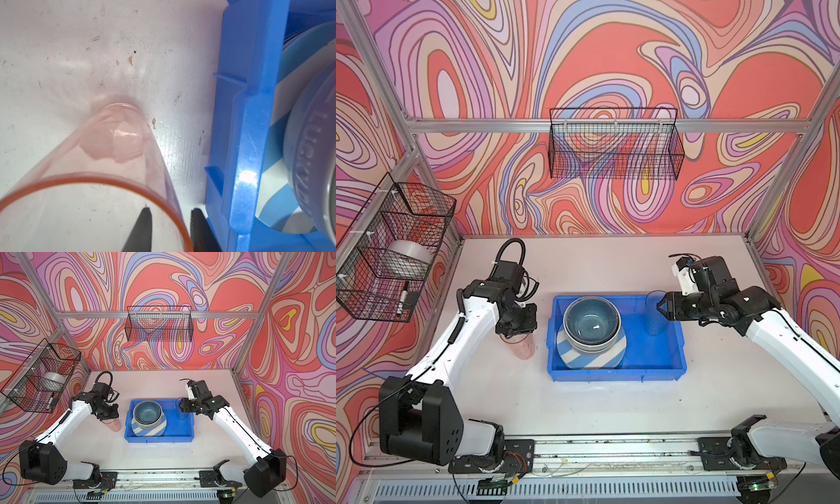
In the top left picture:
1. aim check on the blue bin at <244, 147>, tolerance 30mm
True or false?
false
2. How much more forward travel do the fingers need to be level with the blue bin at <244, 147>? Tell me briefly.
The approach depth from the fingertips to the blue bin at <244, 147> is about 40mm.
